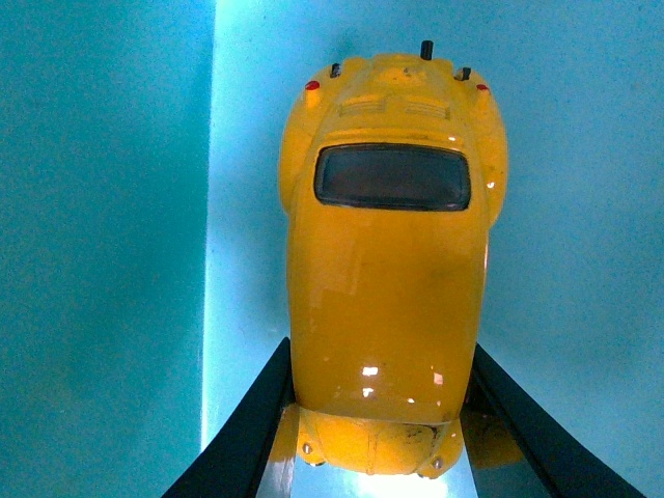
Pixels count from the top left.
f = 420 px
Query: Point x=259, y=384 is less than 3.8 inches from camera, true?
[1] Yes [2] No
Result: [1] Yes
Query: Verify: point x=636, y=416 has smaller depth from the camera than point x=313, y=145.
[1] No [2] Yes
Result: [1] No
Query: How far is point x=389, y=463 from where the picture was taken?
[1] 13.6 inches [2] 6.8 inches [3] 27.3 inches [4] 3.4 inches
Result: [4] 3.4 inches
